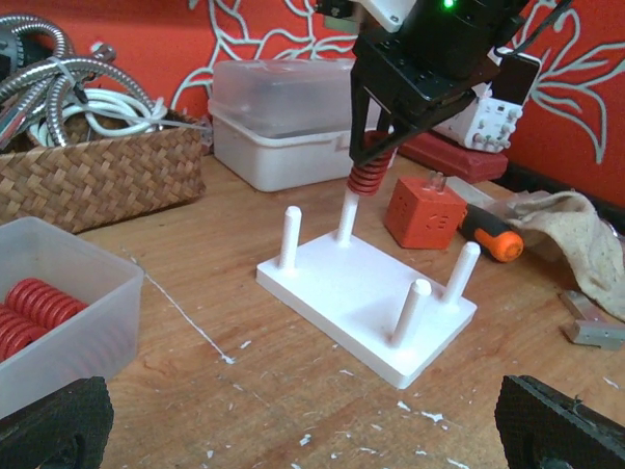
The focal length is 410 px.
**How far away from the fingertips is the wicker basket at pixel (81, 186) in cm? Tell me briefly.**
Approximately 34.2 centimetres.

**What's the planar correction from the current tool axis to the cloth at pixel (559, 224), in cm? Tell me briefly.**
It's 25.1 centimetres right and 7.1 centimetres down.

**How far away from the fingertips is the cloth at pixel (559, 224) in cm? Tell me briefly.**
Approximately 39.7 centimetres.

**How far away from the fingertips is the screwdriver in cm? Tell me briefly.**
Approximately 41.7 centimetres.

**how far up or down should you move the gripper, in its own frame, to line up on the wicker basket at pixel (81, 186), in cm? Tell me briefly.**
It's 2.9 centimetres down.

